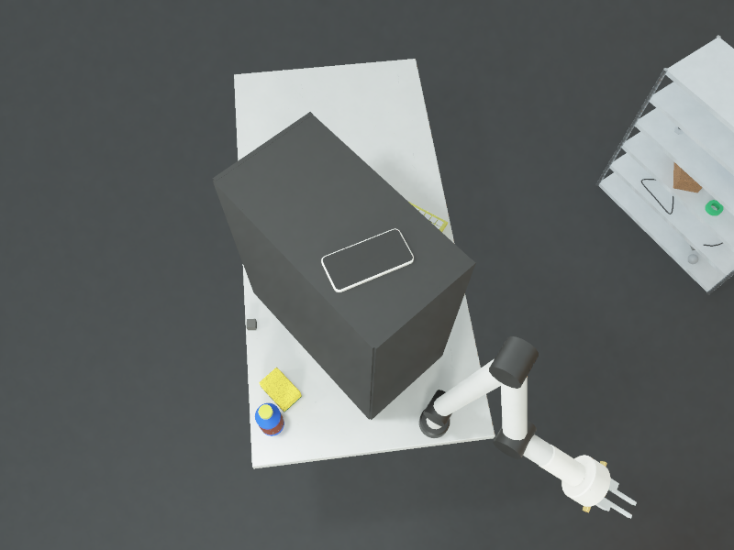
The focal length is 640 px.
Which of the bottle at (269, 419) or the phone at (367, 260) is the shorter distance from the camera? The phone
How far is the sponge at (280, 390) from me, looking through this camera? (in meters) Roughly 1.50 m
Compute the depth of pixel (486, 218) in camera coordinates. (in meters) Roughly 2.80 m
